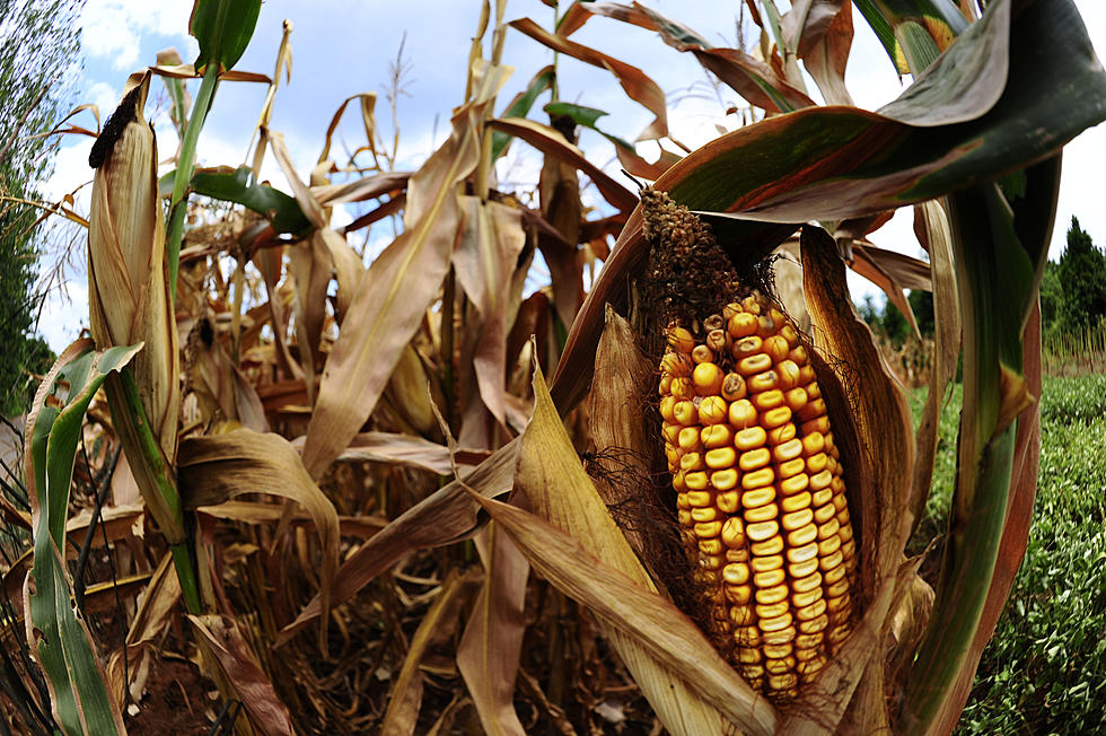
Question: Where along the depth axis is the spot at (1008, 228), counting from the camera? Answer in a sentence.
Answer: The depth of the spot at (1008, 228) is 39.1 centimeters.

Question: For the corn husk @ (135, 288) and the spot at (916, 461), whose distance to the camera is larger? Answer in a sentence.
Answer: Of the corn husk @ (135, 288) and the spot at (916, 461), the one sitting further away is the corn husk @ (135, 288).

Question: How far away from the viewer does the spot at (584, 348) sit? Answer in a sentence.
Answer: The distance from the camera to the spot at (584, 348) comes out to 49.2 centimeters.

